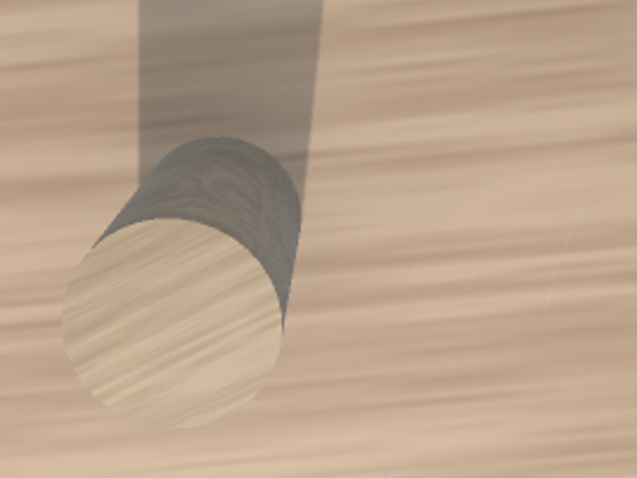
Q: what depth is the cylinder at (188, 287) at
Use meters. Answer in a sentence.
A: The camera is 0.174 meters from the cylinder at (188, 287).
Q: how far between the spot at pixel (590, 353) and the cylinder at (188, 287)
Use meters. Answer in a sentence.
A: I'd say 0.101 meters.
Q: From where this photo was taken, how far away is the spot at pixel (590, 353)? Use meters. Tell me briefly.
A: 0.242 meters.
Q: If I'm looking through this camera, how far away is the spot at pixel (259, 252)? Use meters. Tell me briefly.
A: Maybe 0.176 meters.
